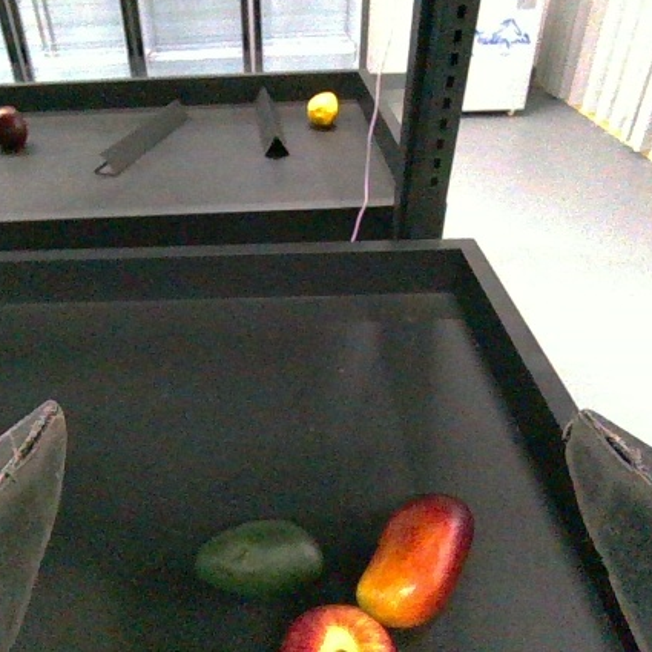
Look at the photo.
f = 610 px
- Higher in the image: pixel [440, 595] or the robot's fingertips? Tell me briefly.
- The robot's fingertips are higher in the image.
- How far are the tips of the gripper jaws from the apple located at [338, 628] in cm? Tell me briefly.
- About 37 cm straight-line.
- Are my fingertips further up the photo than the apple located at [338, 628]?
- Yes.
